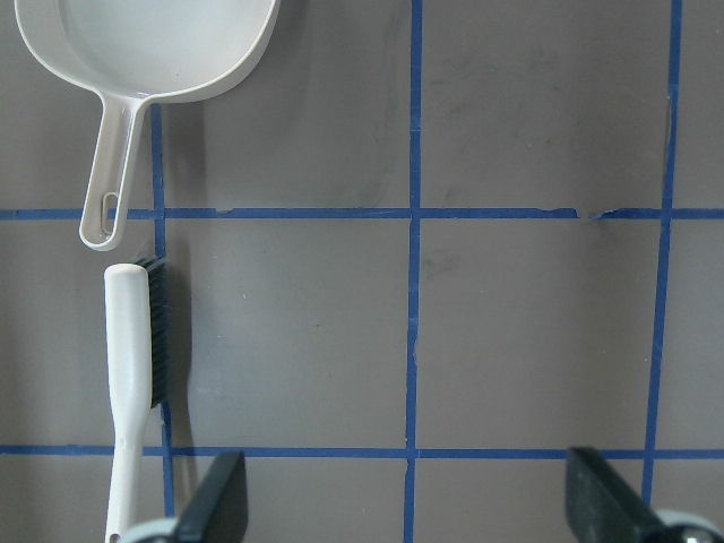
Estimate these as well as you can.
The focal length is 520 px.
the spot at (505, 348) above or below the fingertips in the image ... above
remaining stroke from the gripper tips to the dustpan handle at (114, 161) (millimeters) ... 303
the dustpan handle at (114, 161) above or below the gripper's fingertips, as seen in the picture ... above
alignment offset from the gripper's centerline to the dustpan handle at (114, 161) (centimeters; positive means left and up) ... [+23, +13]
